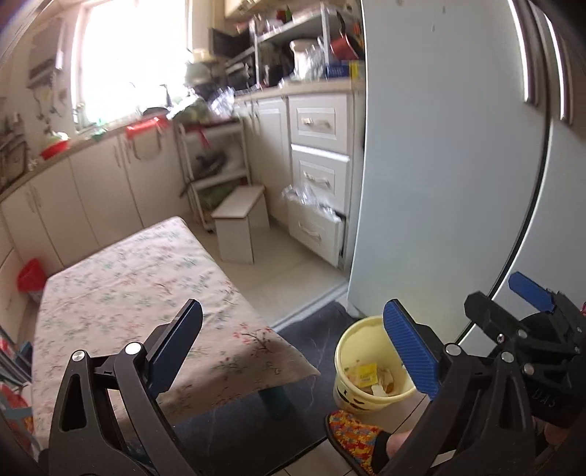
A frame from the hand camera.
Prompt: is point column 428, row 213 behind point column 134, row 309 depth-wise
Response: yep

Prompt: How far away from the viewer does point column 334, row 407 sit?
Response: 0.500 m

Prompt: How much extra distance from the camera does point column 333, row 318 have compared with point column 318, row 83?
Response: 0.138 m

